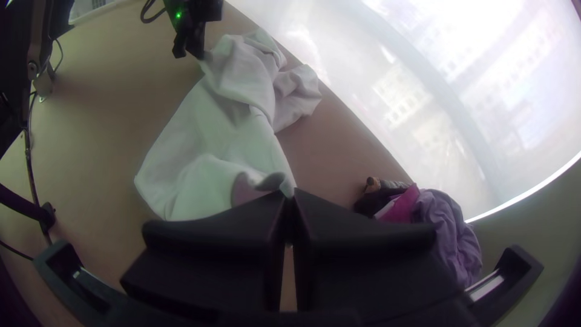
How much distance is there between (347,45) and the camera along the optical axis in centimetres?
68.8

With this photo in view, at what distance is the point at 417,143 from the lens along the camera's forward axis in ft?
2.172

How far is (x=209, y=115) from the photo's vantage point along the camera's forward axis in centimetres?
33.8

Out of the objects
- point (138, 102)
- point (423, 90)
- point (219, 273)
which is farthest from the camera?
point (423, 90)

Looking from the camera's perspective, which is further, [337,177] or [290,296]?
[337,177]

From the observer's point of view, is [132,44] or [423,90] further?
[423,90]

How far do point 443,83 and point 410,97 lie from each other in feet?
0.445

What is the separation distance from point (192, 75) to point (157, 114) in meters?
0.127

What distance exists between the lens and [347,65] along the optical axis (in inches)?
28.70

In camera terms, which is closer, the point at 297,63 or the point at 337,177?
the point at 337,177

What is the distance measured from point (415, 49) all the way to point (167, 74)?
69.5 centimetres

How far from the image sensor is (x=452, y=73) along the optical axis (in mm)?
466

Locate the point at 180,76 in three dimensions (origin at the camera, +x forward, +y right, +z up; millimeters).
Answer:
(403, -248, 139)

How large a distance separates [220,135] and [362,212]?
0.988 ft

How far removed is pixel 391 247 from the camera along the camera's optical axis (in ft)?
0.120

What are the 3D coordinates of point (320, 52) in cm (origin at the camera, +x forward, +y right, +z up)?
(77.2, 11.6, 34.3)

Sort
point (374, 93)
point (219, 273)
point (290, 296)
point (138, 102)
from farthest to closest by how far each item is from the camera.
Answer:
point (374, 93) > point (138, 102) > point (290, 296) > point (219, 273)

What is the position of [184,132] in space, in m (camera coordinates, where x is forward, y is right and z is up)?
(0.319, -0.179, 0.011)

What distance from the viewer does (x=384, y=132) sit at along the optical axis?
745 mm

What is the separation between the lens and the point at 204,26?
1.141 ft

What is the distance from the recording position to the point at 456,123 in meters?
0.524

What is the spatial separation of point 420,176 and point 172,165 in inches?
32.18

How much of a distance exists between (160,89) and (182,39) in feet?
0.413
